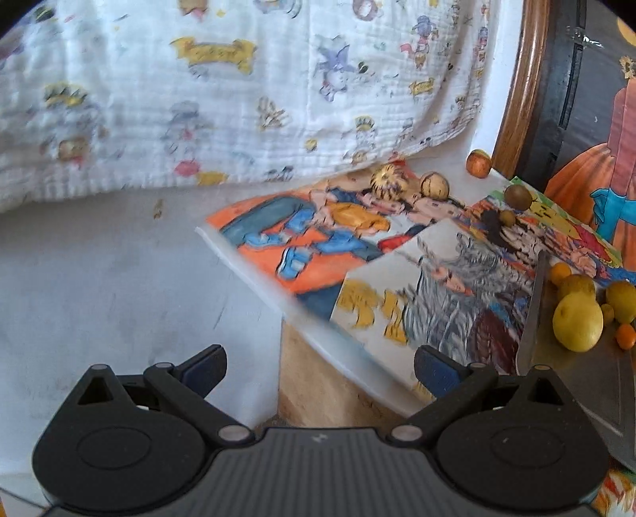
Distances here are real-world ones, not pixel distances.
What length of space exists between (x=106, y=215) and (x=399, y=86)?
0.366m

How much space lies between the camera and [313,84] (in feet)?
0.797

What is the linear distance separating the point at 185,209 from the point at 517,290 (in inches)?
14.07

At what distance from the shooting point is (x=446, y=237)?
312mm

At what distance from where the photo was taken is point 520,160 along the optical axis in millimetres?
711

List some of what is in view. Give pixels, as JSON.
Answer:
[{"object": "tray", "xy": [595, 381]}]

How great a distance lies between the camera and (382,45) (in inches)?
10.00

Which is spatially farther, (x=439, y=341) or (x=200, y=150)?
(x=200, y=150)

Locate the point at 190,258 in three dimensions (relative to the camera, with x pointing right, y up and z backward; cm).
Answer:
(-14.1, 1.8, -30.0)

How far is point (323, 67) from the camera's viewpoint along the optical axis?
0.236m

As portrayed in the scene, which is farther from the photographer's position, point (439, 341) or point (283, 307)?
point (283, 307)

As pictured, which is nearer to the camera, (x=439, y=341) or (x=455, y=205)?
(x=439, y=341)

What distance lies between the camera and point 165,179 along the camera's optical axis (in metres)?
0.217

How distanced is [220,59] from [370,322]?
232mm

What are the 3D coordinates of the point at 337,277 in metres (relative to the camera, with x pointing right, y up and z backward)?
(0.014, -0.002, -0.235)

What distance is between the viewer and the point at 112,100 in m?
0.144

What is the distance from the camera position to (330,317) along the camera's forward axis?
7.94 inches

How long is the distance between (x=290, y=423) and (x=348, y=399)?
1.001 feet
